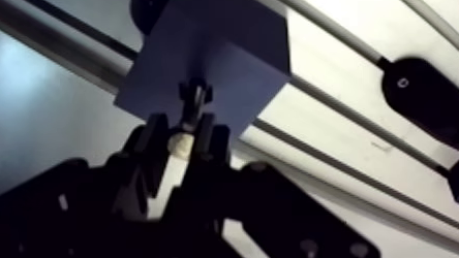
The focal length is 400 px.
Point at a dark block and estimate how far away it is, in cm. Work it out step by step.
Position in the image: (216, 40)
Edges: (147, 37), (289, 68)
Span in the image = sqrt((289 - 147)^2 + (68 - 37)^2) = 145 px
Actual span ≈ 7.6 cm
Distance = focal length * actual span / span in the image = 400 * 7.6 / 145 = 21.0 cm
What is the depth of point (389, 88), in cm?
28.0
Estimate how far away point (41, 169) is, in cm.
35.0
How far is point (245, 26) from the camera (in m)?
0.22
